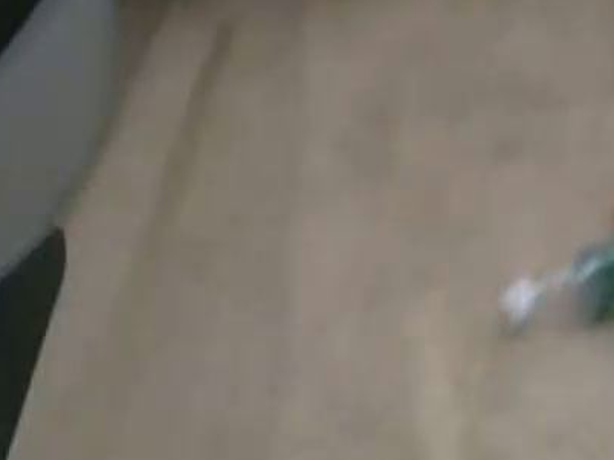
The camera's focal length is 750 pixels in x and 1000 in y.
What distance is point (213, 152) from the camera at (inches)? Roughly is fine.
approximately 44 in
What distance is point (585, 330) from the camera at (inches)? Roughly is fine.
approximately 32 in
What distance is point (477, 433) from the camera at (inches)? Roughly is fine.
approximately 29 in
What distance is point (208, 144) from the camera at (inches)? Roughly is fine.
approximately 45 in
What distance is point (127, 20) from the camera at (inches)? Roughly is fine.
approximately 59 in
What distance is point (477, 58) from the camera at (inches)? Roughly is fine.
approximately 53 in
